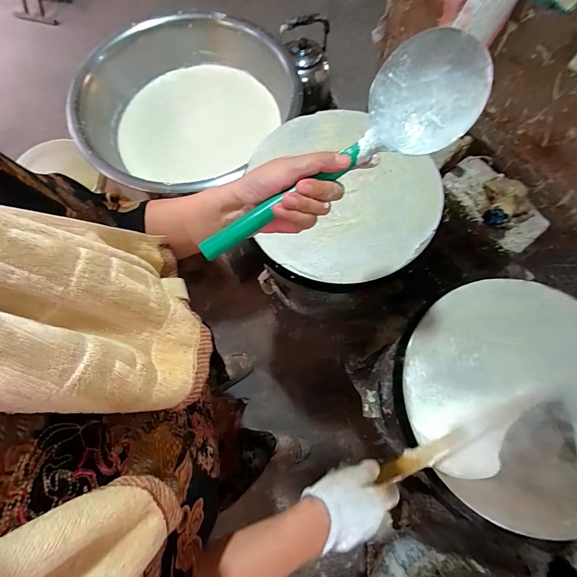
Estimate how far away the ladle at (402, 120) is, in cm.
31.3
